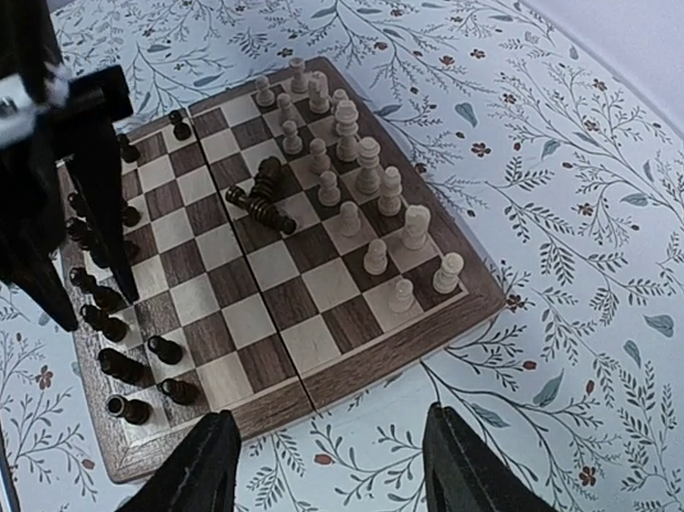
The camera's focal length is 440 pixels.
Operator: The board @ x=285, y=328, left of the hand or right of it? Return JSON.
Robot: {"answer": "left"}
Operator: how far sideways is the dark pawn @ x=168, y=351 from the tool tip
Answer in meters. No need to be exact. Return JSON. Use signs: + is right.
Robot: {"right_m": -0.10}
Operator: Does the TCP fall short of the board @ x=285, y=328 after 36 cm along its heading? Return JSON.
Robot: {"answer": false}
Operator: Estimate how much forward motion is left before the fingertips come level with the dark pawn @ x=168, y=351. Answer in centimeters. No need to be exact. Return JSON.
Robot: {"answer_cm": 13}
